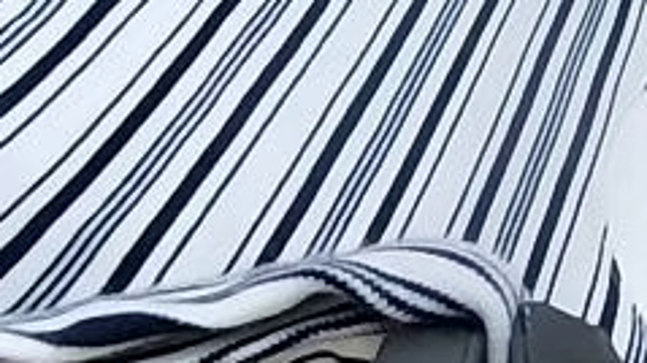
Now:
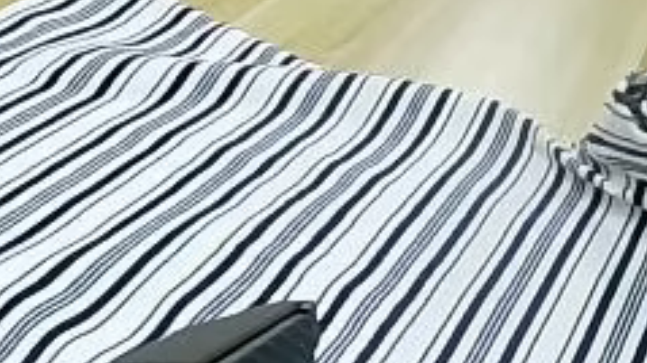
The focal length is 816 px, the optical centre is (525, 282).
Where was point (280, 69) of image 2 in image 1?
out of view
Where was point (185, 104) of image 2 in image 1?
out of view
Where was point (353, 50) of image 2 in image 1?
out of view
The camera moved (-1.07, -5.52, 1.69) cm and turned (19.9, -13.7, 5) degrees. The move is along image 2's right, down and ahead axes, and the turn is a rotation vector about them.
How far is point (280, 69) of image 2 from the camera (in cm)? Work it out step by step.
In image 1: out of view, so can't triangulate
Depth by eye ≈ 30.4 cm
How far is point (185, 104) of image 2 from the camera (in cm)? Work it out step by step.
In image 1: out of view, so can't triangulate
Depth by eye ≈ 28.0 cm
